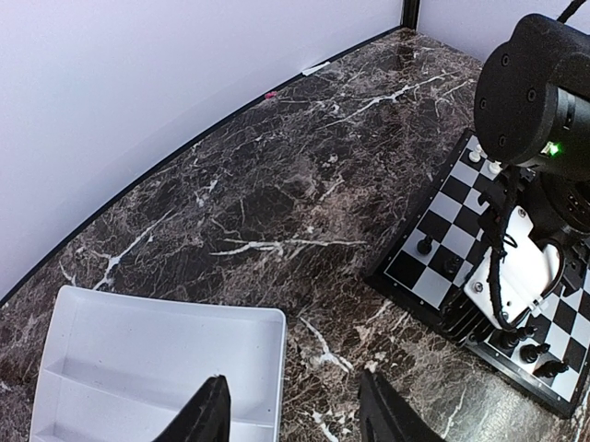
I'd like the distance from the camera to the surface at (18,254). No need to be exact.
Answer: approximately 35 cm
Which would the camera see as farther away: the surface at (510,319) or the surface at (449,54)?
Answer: the surface at (449,54)
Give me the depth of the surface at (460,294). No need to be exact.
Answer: approximately 17 cm
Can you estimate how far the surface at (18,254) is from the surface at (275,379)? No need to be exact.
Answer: approximately 40 cm
